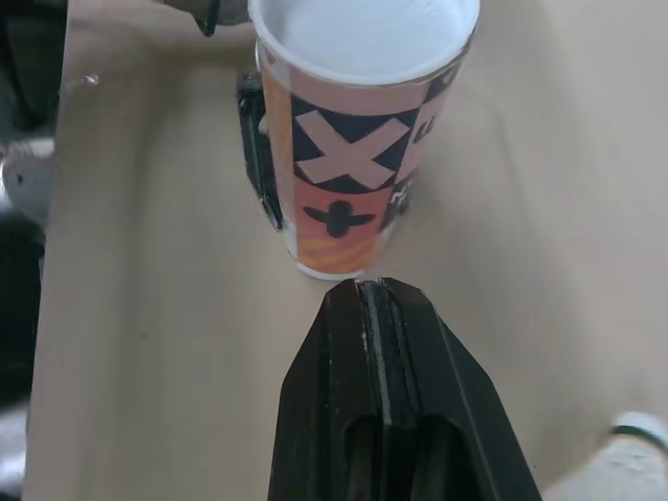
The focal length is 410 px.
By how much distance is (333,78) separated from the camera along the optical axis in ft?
0.354

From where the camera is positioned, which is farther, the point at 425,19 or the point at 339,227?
the point at 339,227

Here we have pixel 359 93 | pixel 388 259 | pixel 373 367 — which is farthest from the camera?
pixel 388 259

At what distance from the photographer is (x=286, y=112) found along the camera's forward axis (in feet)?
0.409

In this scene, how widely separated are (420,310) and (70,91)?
28.8 cm

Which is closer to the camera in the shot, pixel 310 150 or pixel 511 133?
pixel 310 150

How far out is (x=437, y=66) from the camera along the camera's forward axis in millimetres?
112

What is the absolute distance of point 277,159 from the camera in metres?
0.149

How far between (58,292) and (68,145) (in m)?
0.096

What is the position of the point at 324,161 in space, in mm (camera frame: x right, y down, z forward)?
(-4, -29, 134)

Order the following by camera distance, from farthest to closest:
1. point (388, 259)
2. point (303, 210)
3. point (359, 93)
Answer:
point (388, 259), point (303, 210), point (359, 93)

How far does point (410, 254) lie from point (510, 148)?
0.333ft

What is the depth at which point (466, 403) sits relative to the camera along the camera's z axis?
0.060 m

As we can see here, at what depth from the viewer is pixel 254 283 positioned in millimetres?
217

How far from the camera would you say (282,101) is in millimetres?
123

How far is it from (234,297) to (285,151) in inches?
3.96

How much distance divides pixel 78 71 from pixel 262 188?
0.182m

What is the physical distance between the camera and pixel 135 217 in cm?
23.0

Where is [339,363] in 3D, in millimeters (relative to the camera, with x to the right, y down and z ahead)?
(1, 17, 63)

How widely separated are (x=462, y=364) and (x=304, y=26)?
0.097 m

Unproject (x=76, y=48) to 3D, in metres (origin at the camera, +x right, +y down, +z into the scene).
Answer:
(-0.174, -0.136, 0.272)

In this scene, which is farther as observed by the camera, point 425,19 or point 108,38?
point 108,38

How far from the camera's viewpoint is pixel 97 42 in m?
0.275
